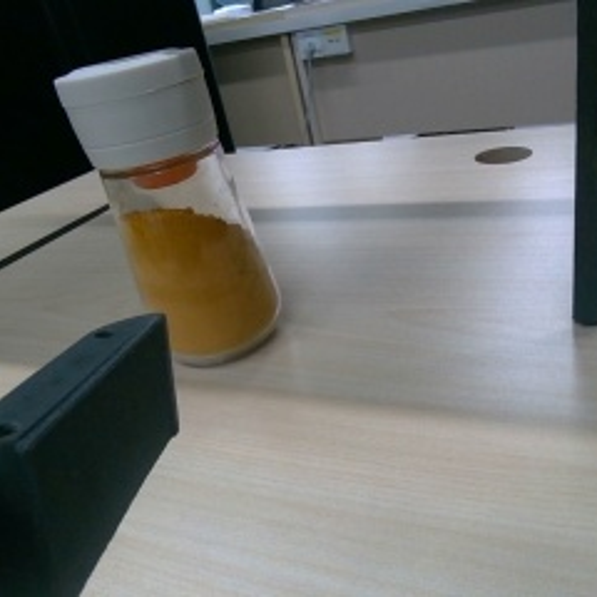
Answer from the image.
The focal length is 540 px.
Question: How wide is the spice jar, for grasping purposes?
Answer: 45 millimeters

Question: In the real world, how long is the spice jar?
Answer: 117 millimeters

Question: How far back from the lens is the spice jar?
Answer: 180 millimeters

